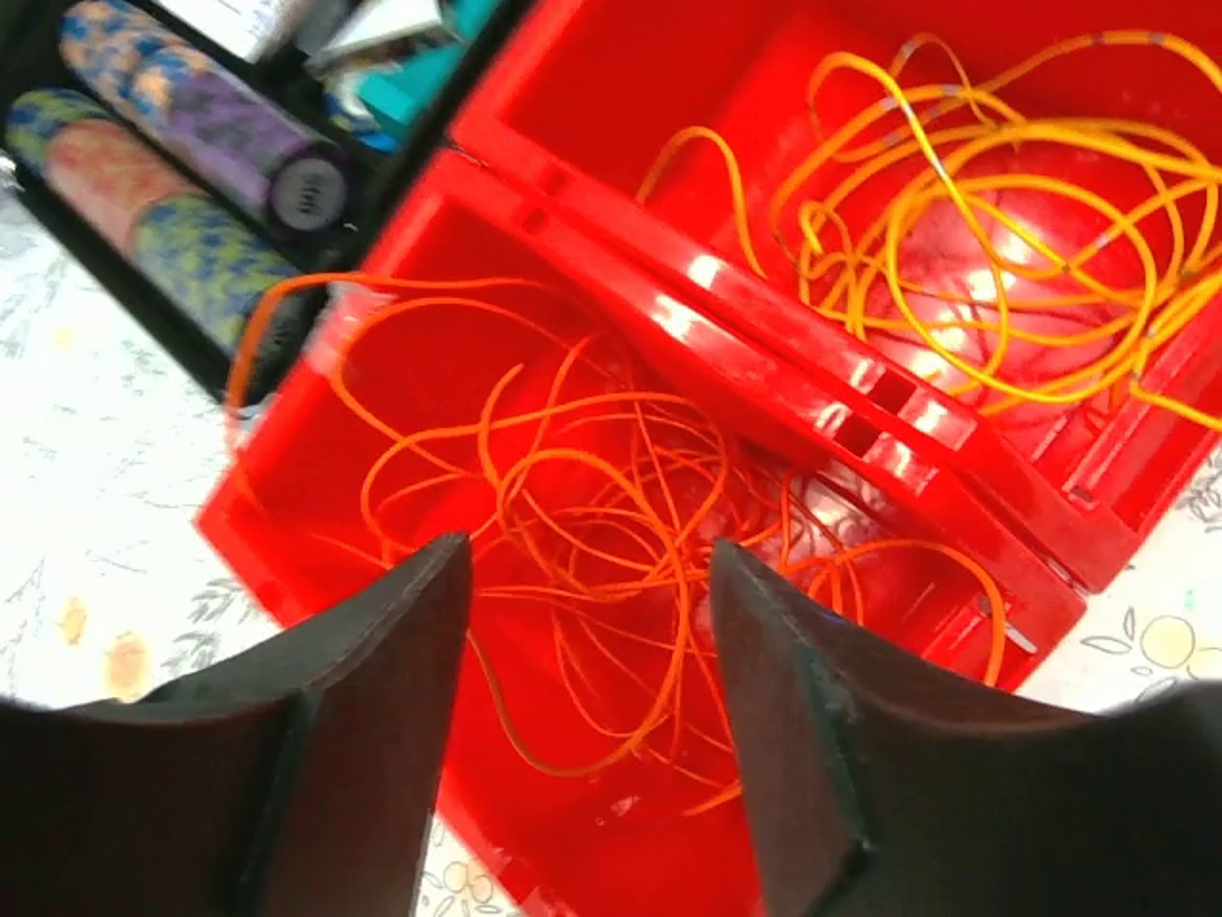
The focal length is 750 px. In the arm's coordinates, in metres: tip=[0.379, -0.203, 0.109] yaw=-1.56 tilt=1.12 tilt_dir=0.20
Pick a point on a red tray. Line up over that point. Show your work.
Red tray: pixel (596, 81)
Where the gripper would land: (686, 577)
Gap right in the picture ≈ -0.006 m
Gap up in the picture ≈ 0.124 m
Picture right, in the arm's axes = (cos(yaw), sin(yaw)) = (cos(-1.56), sin(-1.56)) = (0.011, -1.000)
Picture up, in the arm's axes = (-sin(yaw), cos(yaw)) = (1.000, 0.011)
Move = gap right · picture right + gap up · picture up = -0.006 · (0.011, -1.000) + 0.124 · (1.000, 0.011) = (0.124, 0.007) m
Goal = tip + move = (0.379, -0.203) + (0.124, 0.007) = (0.503, -0.196) m
Distance to move = √(0.124² + 0.007²) = 0.124 m
Lined up already (within 0.02 m)? 0.124 ≥ 0.02, so no
